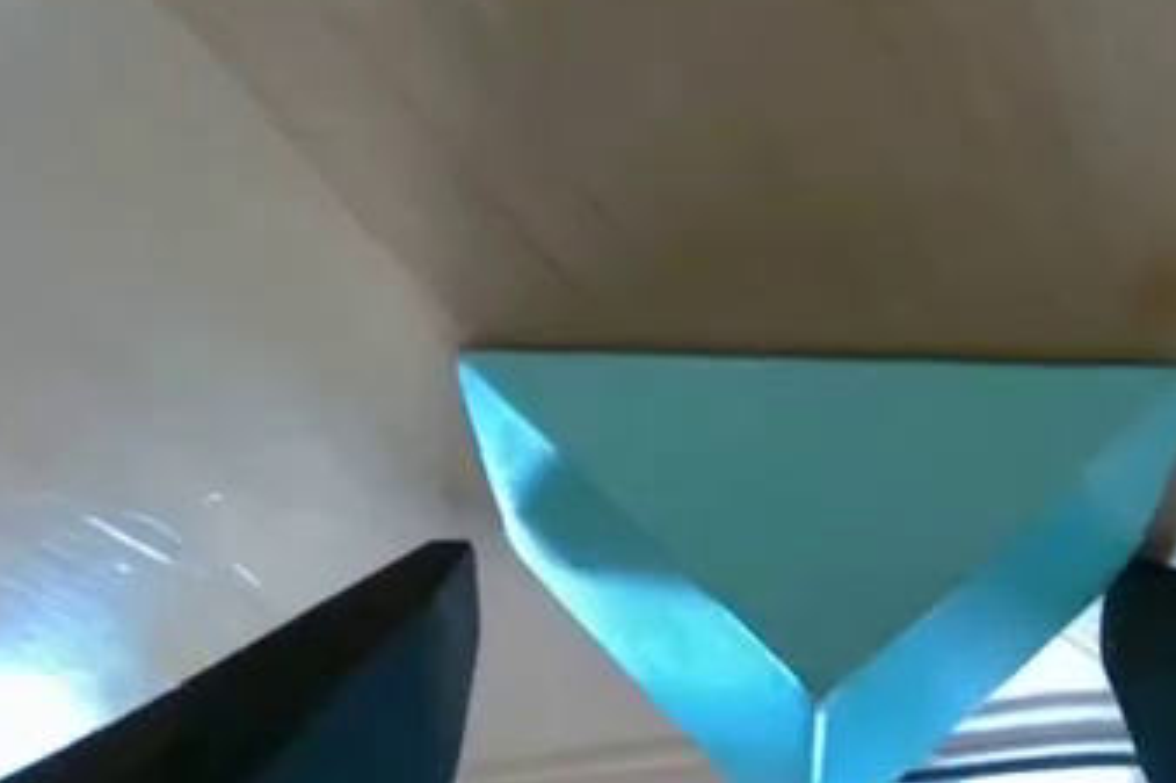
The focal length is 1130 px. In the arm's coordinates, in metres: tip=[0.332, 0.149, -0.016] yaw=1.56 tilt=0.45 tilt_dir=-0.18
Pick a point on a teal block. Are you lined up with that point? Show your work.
Teal block: pixel (822, 530)
Going straight down, the gripper lands at: (815, 582)
Offset right in the image: about -0.001 m
Offset up in the image: about 0.025 m
Image right, in the arm's axes = (cos(yaw), sin(yaw)) = (cos(1.56), sin(1.56)) = (0.011, 1.000)
Image up, in the arm's axes = (-sin(yaw), cos(yaw)) = (-1.000, 0.011)
Move = offset right * image right + offset up * image up = -0.001 * (0.011, 1.000) + 0.025 * (-1.000, 0.011) = (-0.025, -0.001) m
Goal = tip + move = (0.332, 0.149) + (-0.025, -0.001) = (0.307, 0.148) m
Distance to move = sqrt((-0.025)^2 + (-0.001)^2) = 0.025 m
Lined up (within 0.02 m)? 0.025 >= 0.02, so no
